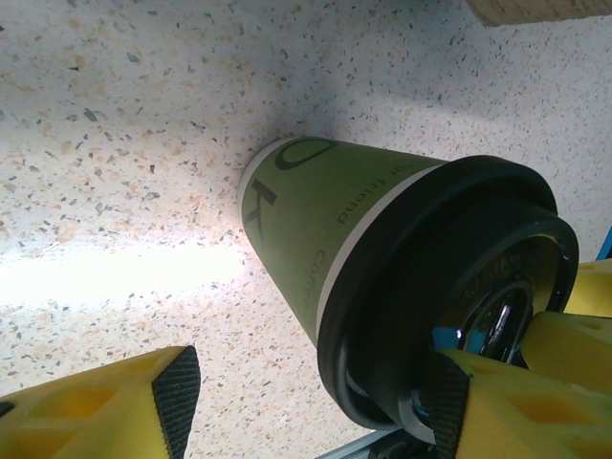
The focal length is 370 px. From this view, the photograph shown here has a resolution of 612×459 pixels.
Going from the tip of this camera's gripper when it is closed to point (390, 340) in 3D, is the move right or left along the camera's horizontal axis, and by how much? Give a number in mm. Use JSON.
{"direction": "right", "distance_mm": 18}

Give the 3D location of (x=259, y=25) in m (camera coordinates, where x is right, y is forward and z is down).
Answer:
(-0.020, 0.156, -0.086)

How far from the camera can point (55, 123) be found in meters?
0.132

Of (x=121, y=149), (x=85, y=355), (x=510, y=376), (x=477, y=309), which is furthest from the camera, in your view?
(x=85, y=355)

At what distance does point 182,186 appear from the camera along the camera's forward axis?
0.540 ft

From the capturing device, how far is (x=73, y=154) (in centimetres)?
13.8

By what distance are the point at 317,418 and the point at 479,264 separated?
0.246 meters

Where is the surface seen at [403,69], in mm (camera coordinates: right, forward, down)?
(54, 205, -88)

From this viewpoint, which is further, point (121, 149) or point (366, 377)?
point (121, 149)

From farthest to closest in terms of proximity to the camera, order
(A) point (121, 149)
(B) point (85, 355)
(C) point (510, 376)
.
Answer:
1. (B) point (85, 355)
2. (A) point (121, 149)
3. (C) point (510, 376)

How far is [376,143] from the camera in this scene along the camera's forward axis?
21.4 cm

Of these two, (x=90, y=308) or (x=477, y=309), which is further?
(x=90, y=308)

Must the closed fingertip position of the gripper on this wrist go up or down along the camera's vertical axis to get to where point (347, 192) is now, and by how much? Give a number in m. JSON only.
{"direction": "up", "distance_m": 0.045}

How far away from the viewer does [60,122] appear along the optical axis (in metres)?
0.133

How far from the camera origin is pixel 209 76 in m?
0.153

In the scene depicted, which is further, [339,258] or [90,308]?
[90,308]

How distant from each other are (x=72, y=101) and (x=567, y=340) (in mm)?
175

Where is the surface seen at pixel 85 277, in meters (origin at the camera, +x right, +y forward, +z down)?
(-0.094, 0.157, 0.021)

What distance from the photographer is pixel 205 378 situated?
0.695 ft

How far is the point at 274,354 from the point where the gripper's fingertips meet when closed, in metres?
0.150

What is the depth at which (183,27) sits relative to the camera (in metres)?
0.142

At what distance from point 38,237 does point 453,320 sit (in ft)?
0.492

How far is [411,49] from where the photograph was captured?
0.203 meters

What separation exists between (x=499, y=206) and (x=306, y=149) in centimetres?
7.8

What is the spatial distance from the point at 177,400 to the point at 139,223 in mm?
100

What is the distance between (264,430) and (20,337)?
0.168 m

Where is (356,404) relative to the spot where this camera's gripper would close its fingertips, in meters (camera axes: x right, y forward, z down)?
(0.012, 0.007, 0.013)
